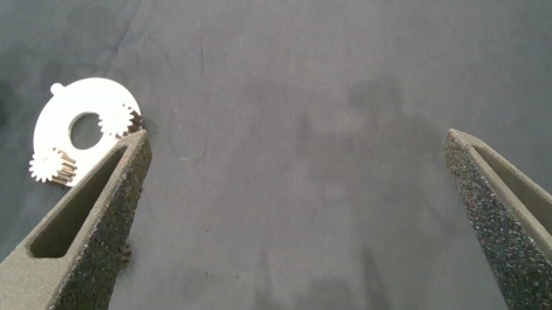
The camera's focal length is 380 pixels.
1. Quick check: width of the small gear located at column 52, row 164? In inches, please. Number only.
1.9
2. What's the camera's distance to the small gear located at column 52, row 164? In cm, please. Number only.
42.3
